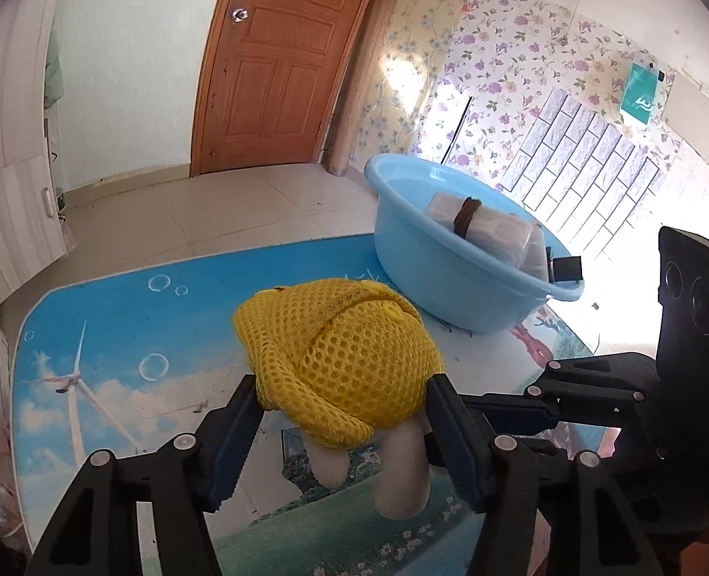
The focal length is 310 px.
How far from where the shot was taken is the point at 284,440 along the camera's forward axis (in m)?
0.160

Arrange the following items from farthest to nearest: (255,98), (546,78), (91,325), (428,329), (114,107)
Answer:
(255,98) > (546,78) > (114,107) > (428,329) > (91,325)

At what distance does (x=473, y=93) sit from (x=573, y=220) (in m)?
0.765

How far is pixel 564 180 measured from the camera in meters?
1.091

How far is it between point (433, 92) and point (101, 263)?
1703mm

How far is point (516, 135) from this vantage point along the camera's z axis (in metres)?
1.181

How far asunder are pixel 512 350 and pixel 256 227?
3.831ft

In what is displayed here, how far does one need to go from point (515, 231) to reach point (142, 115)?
1521 millimetres

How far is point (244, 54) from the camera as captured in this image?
1123 millimetres

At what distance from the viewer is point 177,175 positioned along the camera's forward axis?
133.9cm

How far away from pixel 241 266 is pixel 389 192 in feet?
0.462

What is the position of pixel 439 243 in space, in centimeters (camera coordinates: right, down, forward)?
(6.1, -3.2, 21.6)

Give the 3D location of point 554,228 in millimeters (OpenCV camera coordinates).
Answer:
(919, -278, 1197)

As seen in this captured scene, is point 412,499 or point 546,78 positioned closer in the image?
point 412,499

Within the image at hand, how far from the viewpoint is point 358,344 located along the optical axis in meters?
0.106

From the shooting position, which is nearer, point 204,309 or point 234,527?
point 234,527

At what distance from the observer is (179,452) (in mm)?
66

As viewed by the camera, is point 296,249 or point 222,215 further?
point 222,215

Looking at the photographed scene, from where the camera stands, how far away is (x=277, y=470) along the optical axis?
145mm

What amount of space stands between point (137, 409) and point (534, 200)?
1.529m

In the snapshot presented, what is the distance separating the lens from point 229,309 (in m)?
0.221

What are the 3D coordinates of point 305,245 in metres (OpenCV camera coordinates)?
(-0.050, -0.043, 0.312)

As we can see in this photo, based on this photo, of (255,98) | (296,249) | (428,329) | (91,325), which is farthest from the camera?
(255,98)
